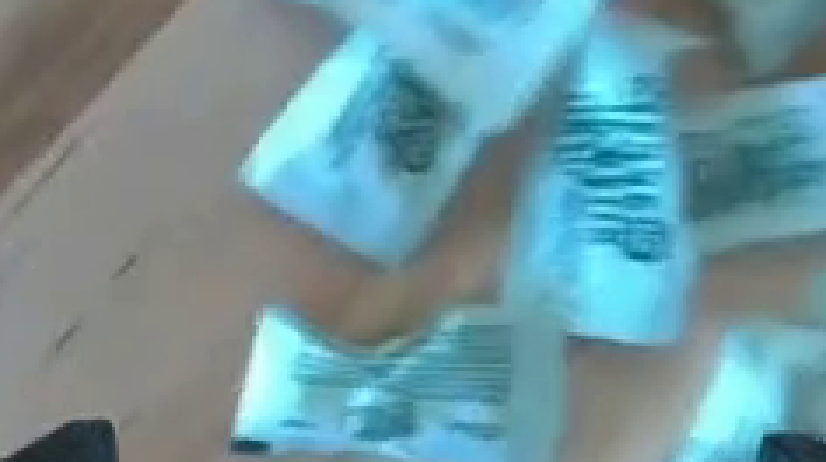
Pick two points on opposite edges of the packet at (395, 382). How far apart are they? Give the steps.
Real span ≈ 6.1 cm
Edges: (248, 367), (565, 401)
Apparent span = sqrt((565 - 248)^2 + (401 - 367)^2) = 319 px
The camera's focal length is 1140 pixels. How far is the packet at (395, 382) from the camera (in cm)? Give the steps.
Distance = focal length * real span / apparent span = 1140 * 6.1 / 319 = 21.8 cm
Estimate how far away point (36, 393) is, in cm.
19.5
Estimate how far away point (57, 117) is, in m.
0.189
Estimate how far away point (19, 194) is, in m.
0.189
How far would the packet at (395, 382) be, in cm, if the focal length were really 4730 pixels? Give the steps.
Distance = focal length * real span / apparent span = 4730 * 6.1 / 319 = 90.4 cm
